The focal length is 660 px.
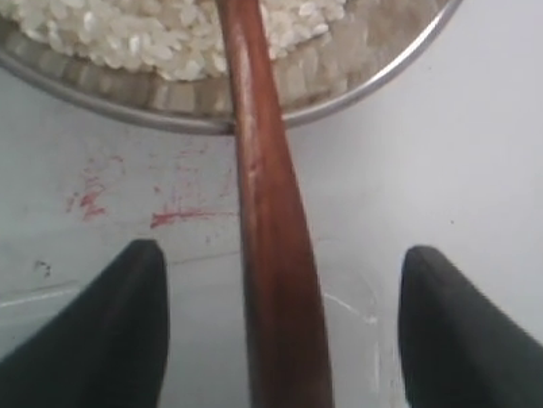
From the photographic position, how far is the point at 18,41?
0.415 feet

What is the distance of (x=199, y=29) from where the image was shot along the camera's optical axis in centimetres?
15.3

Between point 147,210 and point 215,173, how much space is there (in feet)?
0.077

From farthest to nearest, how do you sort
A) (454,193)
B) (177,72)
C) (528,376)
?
1. (454,193)
2. (177,72)
3. (528,376)

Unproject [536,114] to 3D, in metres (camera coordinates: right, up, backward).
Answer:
(0.109, 0.037, -0.268)

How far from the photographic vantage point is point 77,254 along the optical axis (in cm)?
19.2

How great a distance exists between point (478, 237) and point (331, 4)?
0.131m

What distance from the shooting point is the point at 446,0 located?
162 millimetres

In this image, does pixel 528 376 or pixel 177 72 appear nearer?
pixel 528 376

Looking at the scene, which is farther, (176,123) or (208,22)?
(208,22)

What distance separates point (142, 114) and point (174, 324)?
0.098 meters

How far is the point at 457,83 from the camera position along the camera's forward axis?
24.8 cm

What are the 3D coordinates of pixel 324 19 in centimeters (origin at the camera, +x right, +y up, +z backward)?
(1.4, 4.8, -17.0)

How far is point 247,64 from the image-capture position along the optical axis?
122mm

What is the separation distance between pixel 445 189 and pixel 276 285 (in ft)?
0.476

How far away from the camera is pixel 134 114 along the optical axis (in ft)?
0.409

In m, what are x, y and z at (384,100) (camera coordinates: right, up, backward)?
(0.040, 0.037, -0.234)

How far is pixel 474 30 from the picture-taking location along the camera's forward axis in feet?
0.816

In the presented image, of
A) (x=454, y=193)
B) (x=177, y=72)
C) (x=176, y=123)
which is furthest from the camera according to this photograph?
(x=454, y=193)

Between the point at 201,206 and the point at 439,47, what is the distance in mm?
108

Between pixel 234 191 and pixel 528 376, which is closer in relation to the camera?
pixel 528 376

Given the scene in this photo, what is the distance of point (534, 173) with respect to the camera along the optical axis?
27.1 cm

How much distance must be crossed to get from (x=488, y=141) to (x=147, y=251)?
0.178 m
